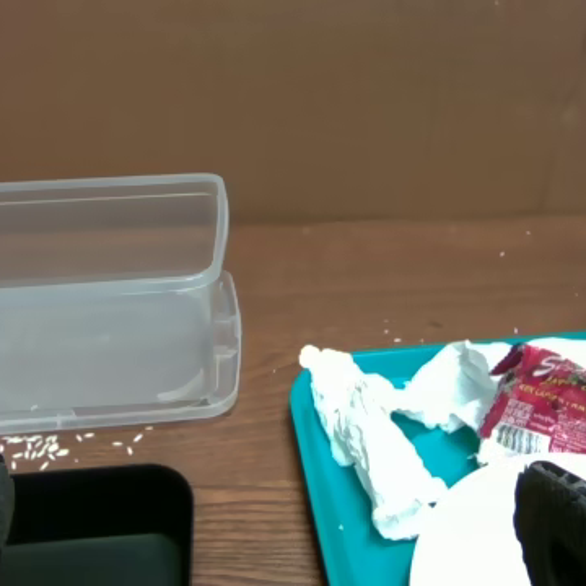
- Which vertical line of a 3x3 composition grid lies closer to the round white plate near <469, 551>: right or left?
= right
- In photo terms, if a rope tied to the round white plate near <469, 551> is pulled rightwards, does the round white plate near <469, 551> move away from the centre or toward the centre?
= away from the centre
